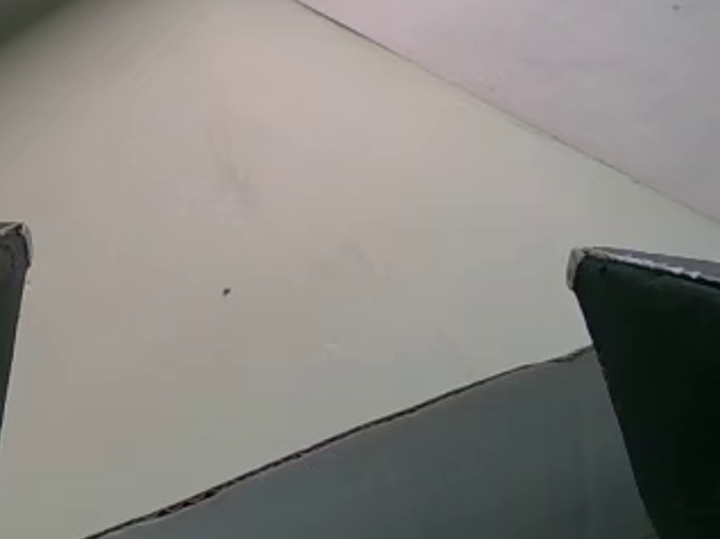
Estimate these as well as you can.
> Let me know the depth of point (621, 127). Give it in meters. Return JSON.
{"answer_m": 0.303}
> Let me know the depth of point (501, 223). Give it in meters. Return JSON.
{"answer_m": 0.289}
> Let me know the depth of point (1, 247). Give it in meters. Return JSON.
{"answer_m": 0.090}
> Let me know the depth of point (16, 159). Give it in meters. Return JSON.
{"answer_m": 0.350}
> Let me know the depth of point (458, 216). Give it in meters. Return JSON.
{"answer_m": 0.294}
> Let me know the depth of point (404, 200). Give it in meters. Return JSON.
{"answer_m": 0.302}
